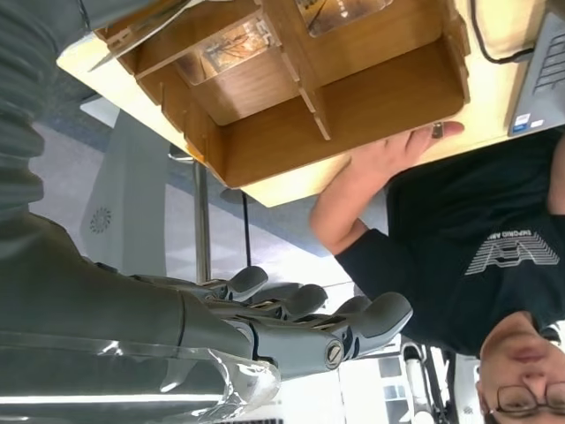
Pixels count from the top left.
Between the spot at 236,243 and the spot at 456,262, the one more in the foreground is the spot at 456,262.
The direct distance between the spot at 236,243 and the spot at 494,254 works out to 2994 millimeters.
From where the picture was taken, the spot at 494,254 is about 737 millimeters away.
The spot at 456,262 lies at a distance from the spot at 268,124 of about 581 millimeters.
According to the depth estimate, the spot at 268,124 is 318 millimeters from the camera.
